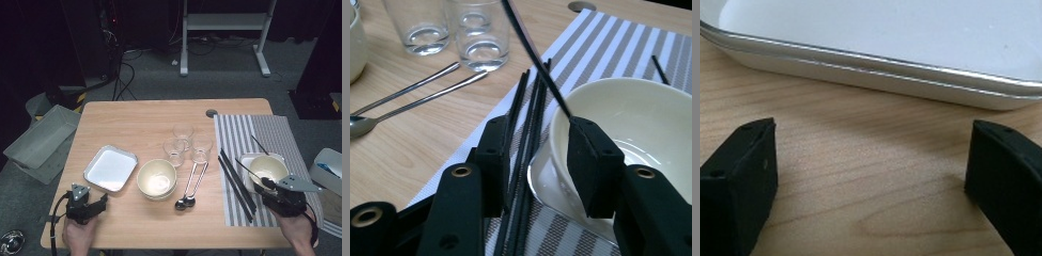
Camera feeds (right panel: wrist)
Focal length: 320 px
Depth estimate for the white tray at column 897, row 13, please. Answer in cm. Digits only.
14.9
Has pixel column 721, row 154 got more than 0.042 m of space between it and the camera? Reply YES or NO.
YES
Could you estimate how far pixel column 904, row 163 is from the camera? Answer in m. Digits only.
0.120
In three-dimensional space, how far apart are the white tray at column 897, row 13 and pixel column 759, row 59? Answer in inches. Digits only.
2.7
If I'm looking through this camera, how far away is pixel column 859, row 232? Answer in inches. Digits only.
4.2
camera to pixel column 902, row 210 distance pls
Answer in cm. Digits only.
11.1
